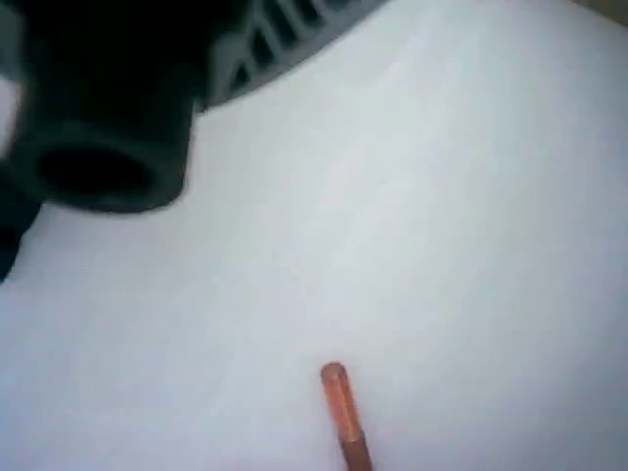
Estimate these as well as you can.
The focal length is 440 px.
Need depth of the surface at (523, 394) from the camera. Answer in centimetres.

roughly 24.5 cm

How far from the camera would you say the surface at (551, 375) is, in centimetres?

roughly 24.7 cm

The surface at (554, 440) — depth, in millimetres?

roughly 232 mm

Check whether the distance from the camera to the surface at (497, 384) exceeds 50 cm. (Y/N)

N

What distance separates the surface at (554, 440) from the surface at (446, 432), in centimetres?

roughly 5.5 cm

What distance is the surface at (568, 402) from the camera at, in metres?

roughly 0.239 m

